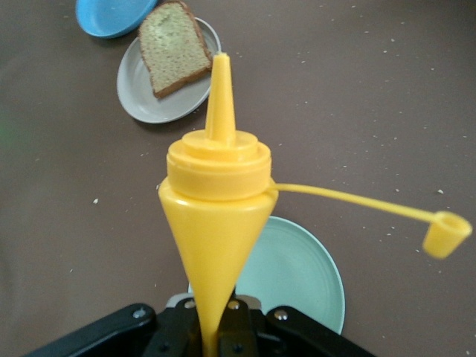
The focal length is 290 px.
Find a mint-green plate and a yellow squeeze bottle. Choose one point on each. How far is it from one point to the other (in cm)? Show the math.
Mint-green plate: at (290, 269), depth ≈ 36.7 cm
Yellow squeeze bottle: at (217, 196), depth ≈ 8.8 cm
Offset in the image plane ≈ 13.1 cm
Depth offset = 36.7 - 8.8 = 27.9 cm
Straight-line distance = √(offset in the image plane² + depth offset²) = √(13.1² + 27.9²) = 30.8 cm
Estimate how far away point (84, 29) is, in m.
0.563
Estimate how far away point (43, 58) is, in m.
0.632
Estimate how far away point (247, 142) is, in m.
0.092
